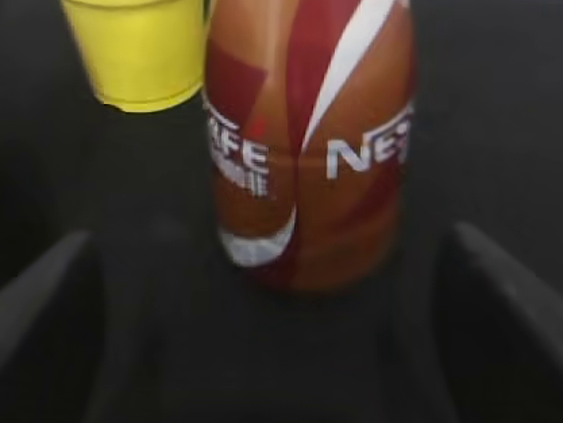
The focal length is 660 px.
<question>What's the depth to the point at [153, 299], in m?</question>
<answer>0.248 m</answer>
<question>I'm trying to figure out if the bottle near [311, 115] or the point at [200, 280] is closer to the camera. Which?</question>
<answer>the bottle near [311, 115]</answer>
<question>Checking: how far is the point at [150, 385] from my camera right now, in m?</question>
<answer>0.224 m</answer>
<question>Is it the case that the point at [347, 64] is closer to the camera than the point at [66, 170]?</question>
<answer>yes</answer>
